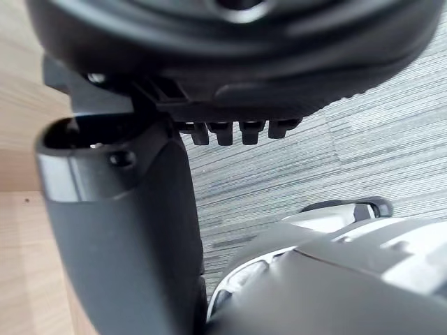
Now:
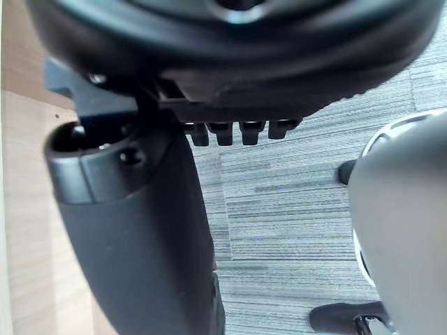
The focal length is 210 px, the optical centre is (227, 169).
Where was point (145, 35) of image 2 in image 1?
on the gripper
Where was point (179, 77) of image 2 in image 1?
on the gripper
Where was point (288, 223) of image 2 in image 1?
hidden
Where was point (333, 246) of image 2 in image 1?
hidden
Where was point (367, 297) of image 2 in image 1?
out of view
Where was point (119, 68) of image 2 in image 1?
on the gripper
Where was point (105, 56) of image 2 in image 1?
on the gripper
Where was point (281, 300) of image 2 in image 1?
out of view
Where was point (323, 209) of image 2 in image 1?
hidden
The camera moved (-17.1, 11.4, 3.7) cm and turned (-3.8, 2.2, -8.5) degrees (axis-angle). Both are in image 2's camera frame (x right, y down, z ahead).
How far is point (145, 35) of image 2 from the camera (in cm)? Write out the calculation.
Same point in image 1: it moves with the camera, so can't triangulate
Depth by eye ≈ 3.8 cm
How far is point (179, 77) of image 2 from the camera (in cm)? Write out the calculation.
Same point in image 1: it moves with the camera, so can't triangulate
Depth by eye ≈ 4.8 cm
